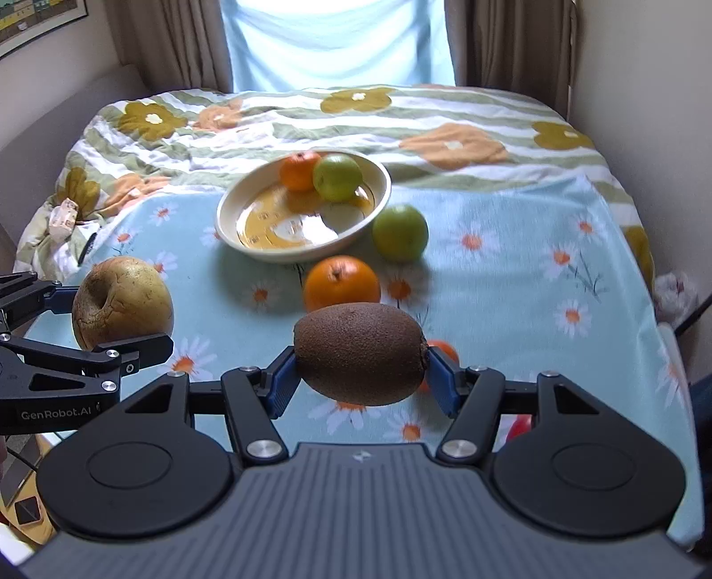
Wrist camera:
Does the kiwi miss out on being the more distant of it and the small orange fruit at (342, 278) from the lens?

yes

If someone denied that the small orange fruit at (342, 278) is farther from the camera than the kiwi, would they be right or wrong?

wrong

